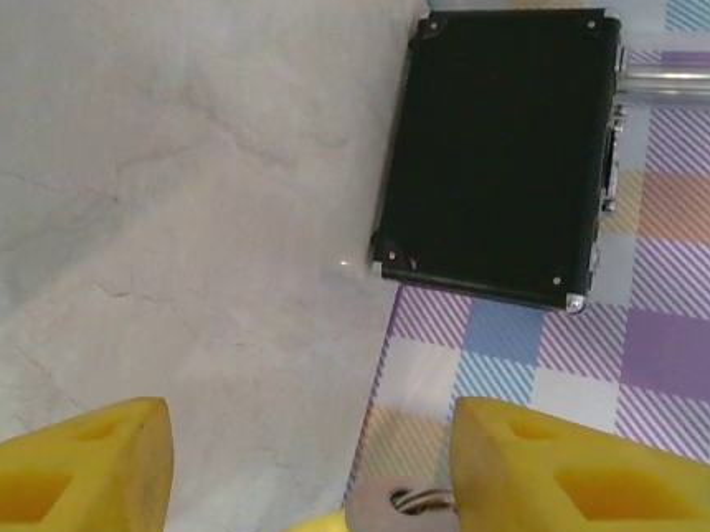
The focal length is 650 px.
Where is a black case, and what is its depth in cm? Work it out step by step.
Position in the image: (501, 177)
Edges: (478, 294), (530, 11)
Size in the image = √((530 − 478)² + (294 − 11)²) = 288 px
True size ≈ 29.4 cm
Depth = focal length × true size / size in the image = 650 × 29.4 / 288 = 66.4 cm
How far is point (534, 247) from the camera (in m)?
0.60
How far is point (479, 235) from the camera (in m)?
0.63
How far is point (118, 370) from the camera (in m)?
0.37
